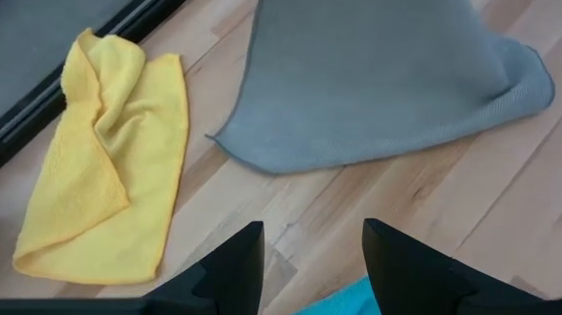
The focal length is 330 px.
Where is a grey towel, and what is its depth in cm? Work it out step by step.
Pixel: (382, 73)
Opposite edges: (242, 83), (552, 83)
Span in the image = 552 − 242 = 310 px
Physical span ≈ 29.7 cm
Distance = focal length × physical span / span in the image = 330 × 29.7 / 310 = 31.6 cm
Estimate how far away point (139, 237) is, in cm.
32.7
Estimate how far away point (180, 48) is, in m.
0.42
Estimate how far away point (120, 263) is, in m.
0.32
